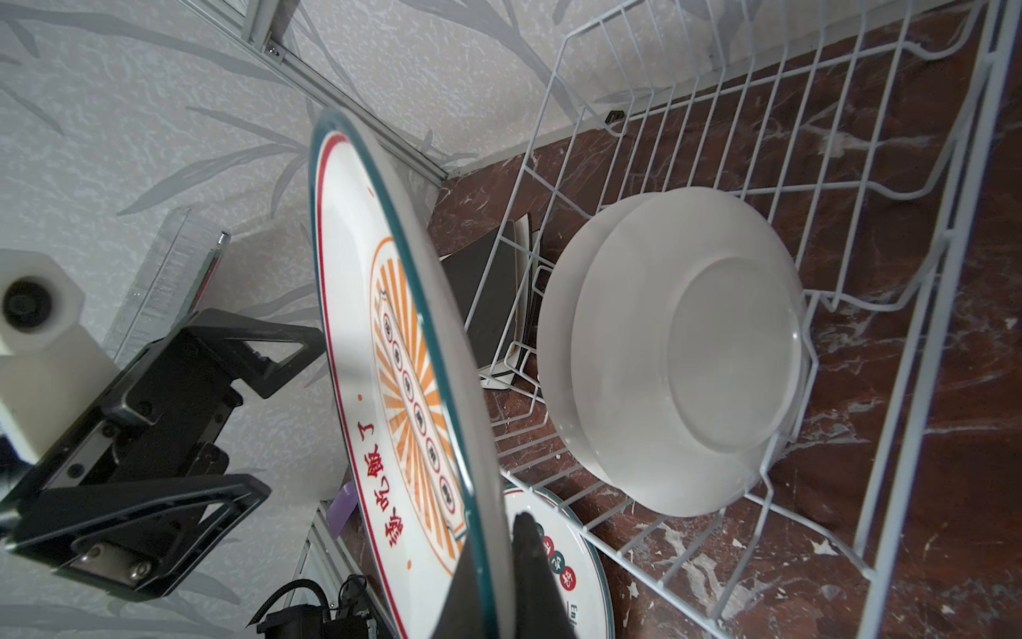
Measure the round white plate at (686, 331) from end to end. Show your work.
Real span ≈ 18.7 cm
Edge pixels: (687, 188), (687, 515)
Apparent span = 515 − 188 = 327 px
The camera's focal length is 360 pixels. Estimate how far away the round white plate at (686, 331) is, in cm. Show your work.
Depth = focal length × real span / apparent span = 360 × 18.7 / 327 = 20.6 cm
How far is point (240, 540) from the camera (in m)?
0.682
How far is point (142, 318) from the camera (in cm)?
51.7
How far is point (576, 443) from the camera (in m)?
0.220
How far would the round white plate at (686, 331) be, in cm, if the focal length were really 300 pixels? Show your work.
Depth = focal length × real span / apparent span = 300 × 18.7 / 327 = 17.2 cm
